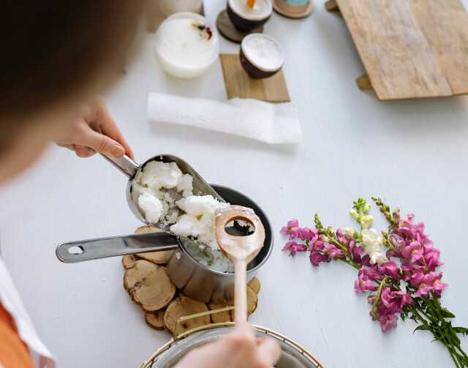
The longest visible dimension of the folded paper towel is 26.0 centimetres.
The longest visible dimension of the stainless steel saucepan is 28.7 centimetres.
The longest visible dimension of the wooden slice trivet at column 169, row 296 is 19.2 centimetres.
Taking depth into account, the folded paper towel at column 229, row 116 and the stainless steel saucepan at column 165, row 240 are 32.7 centimetres apart.
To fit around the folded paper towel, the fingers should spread 5.8 centimetres.
